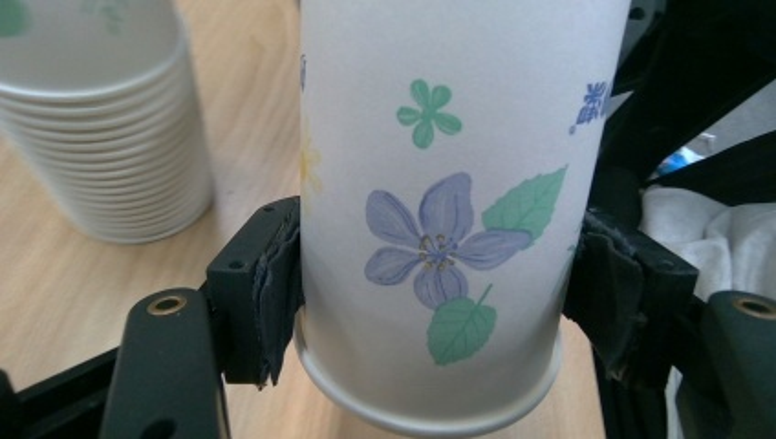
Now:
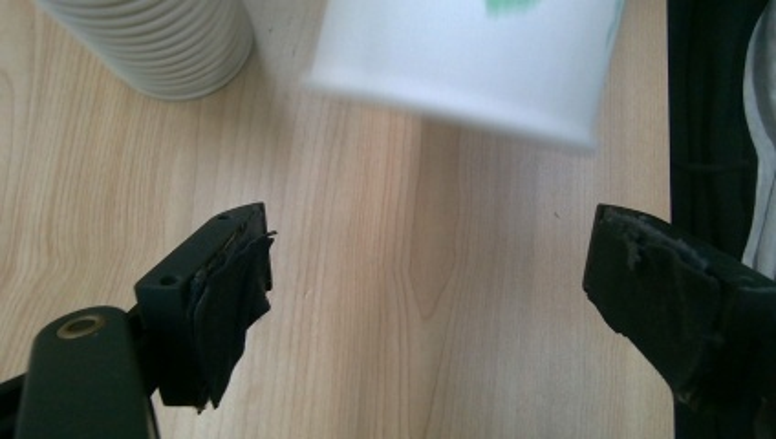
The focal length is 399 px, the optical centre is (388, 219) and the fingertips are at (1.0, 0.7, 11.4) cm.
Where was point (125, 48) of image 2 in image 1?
[83, 189]
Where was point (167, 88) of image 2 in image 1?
[111, 231]
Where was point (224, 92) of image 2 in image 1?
[170, 241]
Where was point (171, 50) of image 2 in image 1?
[128, 197]
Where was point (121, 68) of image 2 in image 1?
[71, 207]
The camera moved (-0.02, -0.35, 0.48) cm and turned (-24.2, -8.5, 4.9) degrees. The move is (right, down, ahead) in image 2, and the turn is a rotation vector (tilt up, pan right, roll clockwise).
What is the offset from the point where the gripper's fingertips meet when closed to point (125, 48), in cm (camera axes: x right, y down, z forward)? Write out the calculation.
Match in image 1: (83, 189)
Lens distortion: small
Without the rotation = (83, 189) rotated by (24.2, 8.5, -4.9) degrees = (133, 41)
Parallax in x = 133 - 125 = 8 px, too small to triangulate
Estimated depth ~ 15.5 cm
Right of the camera = (x - centre x) * depth / focal length = (125 - 388) * 15.5 / 399 = -10.2 cm
Down from the camera = (y - centre y) * depth / focal length = (48 - 219) * 15.5 / 399 = -6.6 cm
Offset = (right, down, depth) - fingertips = (-10.2, -6.6, 15.5) - (1.0, 0.7, 11.4) = (-11.2, -7.3, 4.1) cm
Would closing now pinch that exact spot? no
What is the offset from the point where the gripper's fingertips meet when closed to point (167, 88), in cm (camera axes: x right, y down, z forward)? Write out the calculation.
Match in image 1: (111, 231)
Lens distortion: small
Without the rotation = (111, 231) rotated by (24.2, 8.5, -4.9) degrees = (172, 82)
Parallax in y = 82 - 88 = -6 px, too small to triangulate
Estimated depth ~ 18.8 cm
Right of the camera = (x - centre x) * depth / focal length = (167 - 388) * 18.8 / 399 = -10.4 cm
Down from the camera = (y - centre y) * depth / focal length = (88 - 219) * 18.8 / 399 = -6.2 cm
Offset = (right, down, depth) - fingertips = (-10.4, -6.2, 18.8) - (1.0, 0.7, 11.4) = (-11.4, -6.9, 7.4) cm
Would closing now pinch that exact spot? no
